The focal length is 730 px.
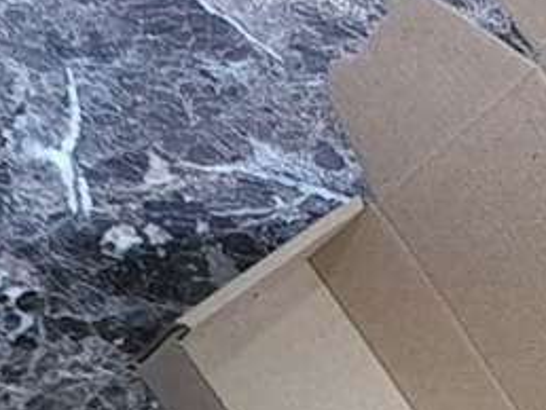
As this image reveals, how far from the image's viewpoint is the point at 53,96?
0.29m

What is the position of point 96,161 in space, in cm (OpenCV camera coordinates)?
(-7.1, -1.8, 28.9)

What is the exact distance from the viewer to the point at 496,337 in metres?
0.25

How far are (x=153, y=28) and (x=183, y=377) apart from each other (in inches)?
6.83

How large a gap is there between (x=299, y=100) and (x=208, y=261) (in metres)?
0.10

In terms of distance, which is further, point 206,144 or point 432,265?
point 206,144

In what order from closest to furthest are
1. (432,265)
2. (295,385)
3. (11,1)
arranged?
1. (432,265)
2. (295,385)
3. (11,1)

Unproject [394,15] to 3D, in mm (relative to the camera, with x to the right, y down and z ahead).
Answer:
(39, -61, 227)

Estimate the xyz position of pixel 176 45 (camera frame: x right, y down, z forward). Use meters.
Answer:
(-0.044, -0.075, 0.334)

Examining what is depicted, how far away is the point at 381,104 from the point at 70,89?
13.5cm

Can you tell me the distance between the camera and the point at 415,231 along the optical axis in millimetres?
255

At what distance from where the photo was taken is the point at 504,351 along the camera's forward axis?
9.70 inches

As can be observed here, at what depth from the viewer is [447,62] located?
219mm

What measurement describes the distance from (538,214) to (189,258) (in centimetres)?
13.7

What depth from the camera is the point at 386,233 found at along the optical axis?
0.27m

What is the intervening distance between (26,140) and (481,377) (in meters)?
0.20

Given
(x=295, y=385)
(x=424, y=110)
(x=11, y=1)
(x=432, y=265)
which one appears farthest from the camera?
(x=11, y=1)

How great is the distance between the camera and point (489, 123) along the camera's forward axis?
0.22 metres

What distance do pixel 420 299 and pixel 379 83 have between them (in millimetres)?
82

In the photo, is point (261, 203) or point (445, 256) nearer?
point (445, 256)

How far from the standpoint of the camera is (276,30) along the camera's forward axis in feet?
1.20

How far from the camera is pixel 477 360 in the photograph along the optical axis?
25.6 centimetres

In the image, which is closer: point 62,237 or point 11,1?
point 62,237
